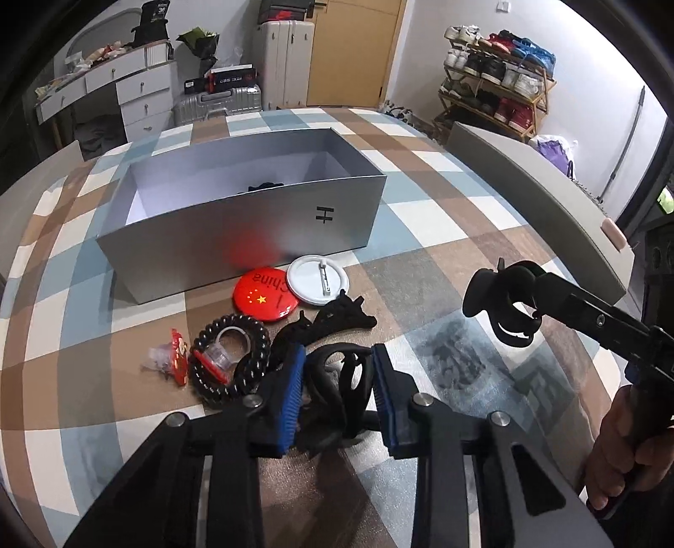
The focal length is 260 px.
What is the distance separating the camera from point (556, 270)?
234mm

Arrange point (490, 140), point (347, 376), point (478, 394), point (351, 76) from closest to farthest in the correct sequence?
point (347, 376) < point (478, 394) < point (490, 140) < point (351, 76)

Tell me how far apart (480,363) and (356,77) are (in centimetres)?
240.4

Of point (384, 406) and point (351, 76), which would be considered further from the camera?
point (351, 76)

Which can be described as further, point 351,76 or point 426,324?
point 351,76

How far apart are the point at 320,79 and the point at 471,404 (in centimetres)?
231.6

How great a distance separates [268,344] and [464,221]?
23.5cm

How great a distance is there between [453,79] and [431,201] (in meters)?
1.61

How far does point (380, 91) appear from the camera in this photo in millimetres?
1863

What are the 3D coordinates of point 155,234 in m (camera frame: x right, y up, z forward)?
(-0.098, 0.029, 0.113)

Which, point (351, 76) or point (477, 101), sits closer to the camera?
point (477, 101)

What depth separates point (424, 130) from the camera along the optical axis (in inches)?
61.44

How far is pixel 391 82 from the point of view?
5.830 feet

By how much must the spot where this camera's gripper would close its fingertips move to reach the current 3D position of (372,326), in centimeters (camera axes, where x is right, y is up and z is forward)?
(2.2, 1.2, 2.5)

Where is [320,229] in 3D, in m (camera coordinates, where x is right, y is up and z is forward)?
(-0.011, 0.039, 0.169)

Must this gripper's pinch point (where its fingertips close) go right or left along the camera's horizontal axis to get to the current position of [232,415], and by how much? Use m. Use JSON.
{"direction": "left", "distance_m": 0.032}

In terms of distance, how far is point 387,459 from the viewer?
11.2cm

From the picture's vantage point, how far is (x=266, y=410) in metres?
0.07

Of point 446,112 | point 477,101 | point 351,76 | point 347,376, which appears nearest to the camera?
point 347,376

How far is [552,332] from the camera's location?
176 mm

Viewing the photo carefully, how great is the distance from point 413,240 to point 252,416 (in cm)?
19.2

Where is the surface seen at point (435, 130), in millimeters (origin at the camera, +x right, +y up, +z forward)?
(672, 1085, 1450)

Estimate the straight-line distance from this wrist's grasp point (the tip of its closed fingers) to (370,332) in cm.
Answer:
3.5

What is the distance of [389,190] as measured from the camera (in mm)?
262

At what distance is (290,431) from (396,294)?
127 millimetres

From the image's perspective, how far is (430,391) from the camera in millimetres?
138

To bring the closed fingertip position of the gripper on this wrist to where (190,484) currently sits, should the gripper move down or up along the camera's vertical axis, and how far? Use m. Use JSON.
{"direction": "down", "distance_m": 0.020}
